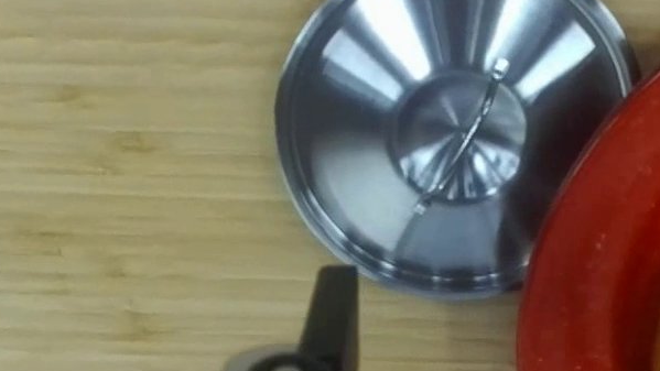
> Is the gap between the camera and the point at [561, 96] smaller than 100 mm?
No.
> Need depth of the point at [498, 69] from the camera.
About 25.6 cm from the camera.
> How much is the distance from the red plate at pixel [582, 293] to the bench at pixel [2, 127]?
~20.4 cm
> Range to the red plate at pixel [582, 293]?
I'd say 27.2 cm.
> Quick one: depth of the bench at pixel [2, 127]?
About 28.5 cm.
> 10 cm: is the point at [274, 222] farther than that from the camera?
Yes.
